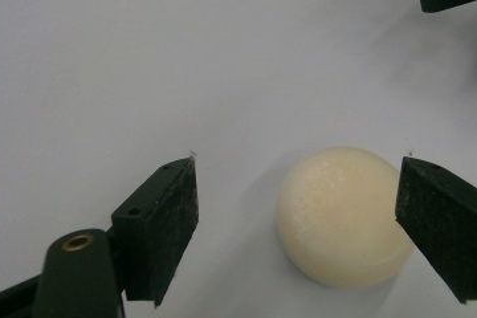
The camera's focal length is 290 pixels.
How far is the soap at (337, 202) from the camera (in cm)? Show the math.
Real size ≈ 6.4 cm
Edges: (327, 148), (354, 285)
Size in pixels = √((354 − 327)² + (285 − 148)²) = 140 px
Depth = focal length × real size ÷ size in pixels = 290 × 6.4 ÷ 140 = 13.3 cm
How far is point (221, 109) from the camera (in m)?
0.204
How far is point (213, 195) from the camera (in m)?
0.168
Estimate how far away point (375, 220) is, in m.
0.126
